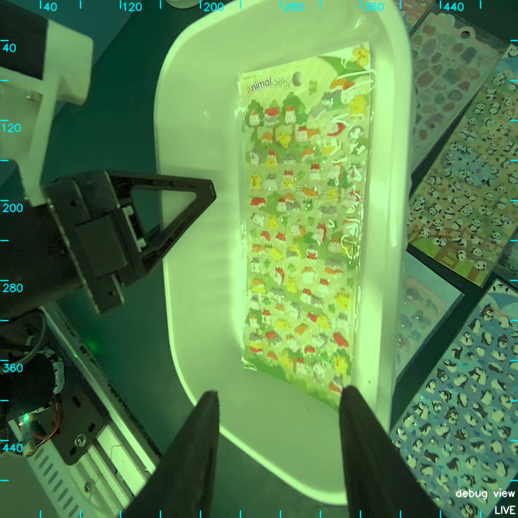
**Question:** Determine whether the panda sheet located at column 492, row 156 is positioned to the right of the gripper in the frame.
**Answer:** yep

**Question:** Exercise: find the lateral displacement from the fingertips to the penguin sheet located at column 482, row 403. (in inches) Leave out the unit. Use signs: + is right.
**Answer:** 7.7

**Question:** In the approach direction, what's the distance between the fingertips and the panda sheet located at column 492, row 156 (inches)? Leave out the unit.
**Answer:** 9.8

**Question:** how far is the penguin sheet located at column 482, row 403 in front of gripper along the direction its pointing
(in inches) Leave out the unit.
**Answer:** 4.8

